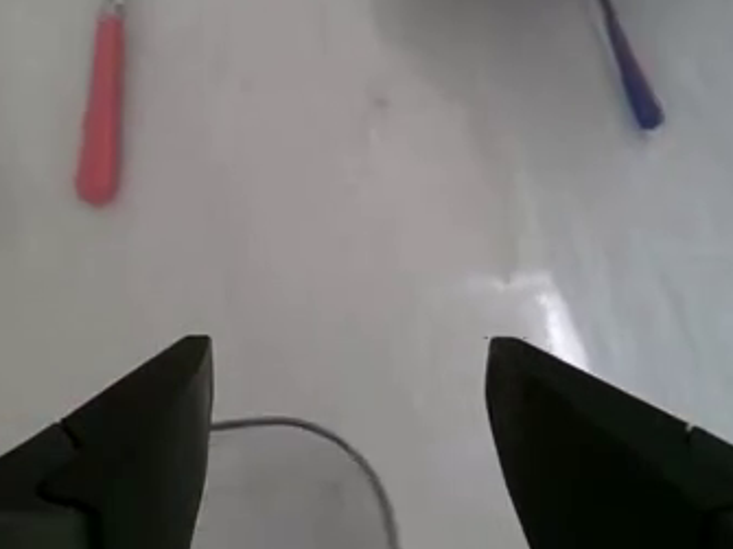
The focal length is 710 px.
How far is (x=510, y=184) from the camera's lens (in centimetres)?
32.5

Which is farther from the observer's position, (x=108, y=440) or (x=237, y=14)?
(x=237, y=14)

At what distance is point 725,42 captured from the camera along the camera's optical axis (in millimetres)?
344

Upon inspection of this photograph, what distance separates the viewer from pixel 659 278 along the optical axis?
0.31 meters

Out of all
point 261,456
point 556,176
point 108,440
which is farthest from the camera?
point 556,176

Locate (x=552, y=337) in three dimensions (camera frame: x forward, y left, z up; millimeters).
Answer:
(305, -76, -26)

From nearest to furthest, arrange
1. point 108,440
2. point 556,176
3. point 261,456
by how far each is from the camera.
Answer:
point 108,440 < point 261,456 < point 556,176

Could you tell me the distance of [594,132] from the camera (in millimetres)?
332

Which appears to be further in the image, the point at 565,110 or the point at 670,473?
the point at 565,110

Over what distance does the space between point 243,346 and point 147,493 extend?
23.5cm

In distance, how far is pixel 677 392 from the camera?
0.30 m

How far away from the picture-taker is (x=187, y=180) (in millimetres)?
329

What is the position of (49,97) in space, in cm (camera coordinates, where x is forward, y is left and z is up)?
(34.3, 16.3, 9.1)

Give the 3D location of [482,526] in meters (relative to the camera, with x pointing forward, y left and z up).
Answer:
(0.284, -0.044, -0.097)

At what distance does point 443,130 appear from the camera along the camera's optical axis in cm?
33.4

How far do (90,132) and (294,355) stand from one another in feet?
0.48

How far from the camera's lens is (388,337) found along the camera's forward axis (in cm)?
30.6

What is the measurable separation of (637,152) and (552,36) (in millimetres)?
70

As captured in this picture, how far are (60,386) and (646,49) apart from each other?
31.1 centimetres

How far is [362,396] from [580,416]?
222 mm

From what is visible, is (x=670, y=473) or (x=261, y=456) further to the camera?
(x=261, y=456)

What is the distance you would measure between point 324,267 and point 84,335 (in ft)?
0.37

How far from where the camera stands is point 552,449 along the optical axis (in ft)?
0.29
